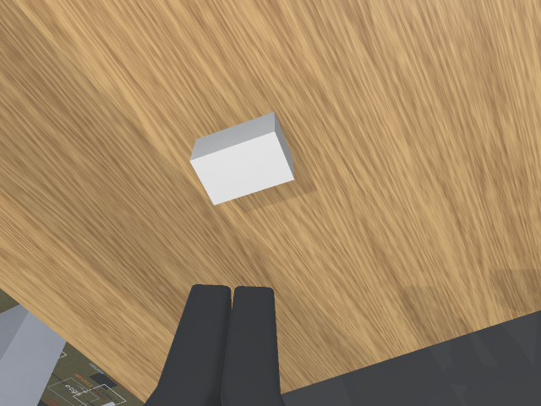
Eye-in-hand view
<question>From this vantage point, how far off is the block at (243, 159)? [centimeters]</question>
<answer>I'd estimate 26 centimeters.</answer>
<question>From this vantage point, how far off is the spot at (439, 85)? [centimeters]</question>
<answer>I'd estimate 26 centimeters.</answer>
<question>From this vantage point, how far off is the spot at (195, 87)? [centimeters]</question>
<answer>I'd estimate 26 centimeters.</answer>
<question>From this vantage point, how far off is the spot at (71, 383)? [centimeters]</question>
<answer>I'd estimate 168 centimeters.</answer>
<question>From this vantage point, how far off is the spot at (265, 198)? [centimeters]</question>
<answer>I'd estimate 31 centimeters.</answer>
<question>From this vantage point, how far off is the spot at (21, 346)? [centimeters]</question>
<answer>I'd estimate 129 centimeters.</answer>
